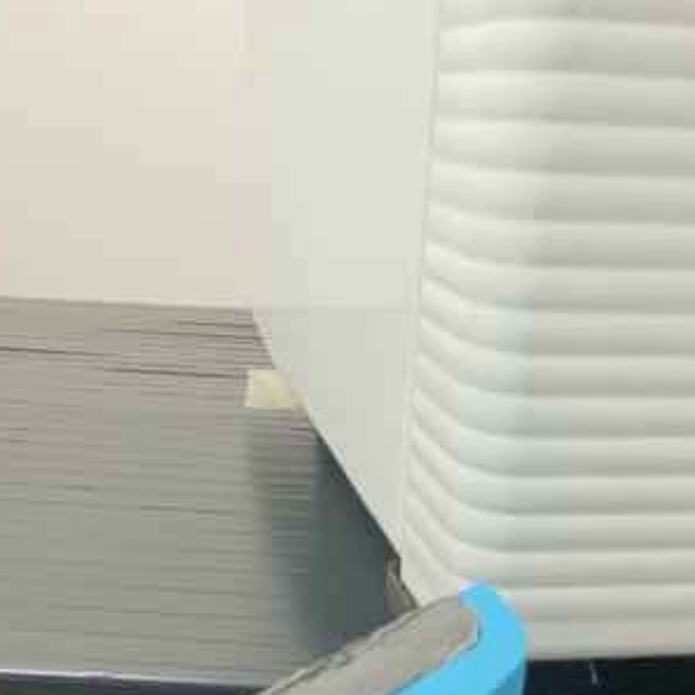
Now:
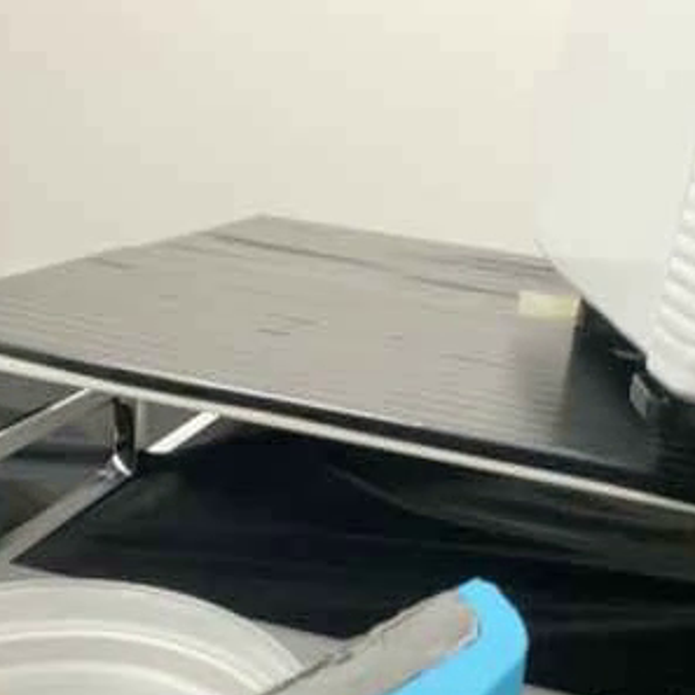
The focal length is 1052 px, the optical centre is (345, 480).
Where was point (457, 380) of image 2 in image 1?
[160, 556]
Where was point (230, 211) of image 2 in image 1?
out of view
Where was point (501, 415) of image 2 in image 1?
[222, 618]
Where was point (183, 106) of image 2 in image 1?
out of view
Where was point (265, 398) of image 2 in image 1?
out of view
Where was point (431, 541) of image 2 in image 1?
hidden
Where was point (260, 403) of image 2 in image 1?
out of view
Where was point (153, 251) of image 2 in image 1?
out of view
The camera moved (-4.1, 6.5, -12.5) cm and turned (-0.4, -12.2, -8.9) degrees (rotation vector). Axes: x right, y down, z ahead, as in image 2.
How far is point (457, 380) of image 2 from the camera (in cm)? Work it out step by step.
Same point in image 1: (160, 556)
Lens distortion: small
With the camera's turn undone = (160, 556) rotated by (0.4, 12.2, 8.9) degrees = (376, 536)
Parallax in y = 536 − 380 = 156 px
Pixels from centre = 536 − 480 = 56 px
Depth = (focal length × move down − pixels from centre × move ahead) / parallax = (1052 × 6.5 − 56 × (-12.5)) / 156 = (6838 − (-700)) / 156 = 7538 / 156 = 48.3 cm
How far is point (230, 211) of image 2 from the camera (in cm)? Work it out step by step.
Same point in image 1: out of view, so can't triangulate
Depth ≈ 111.8 cm
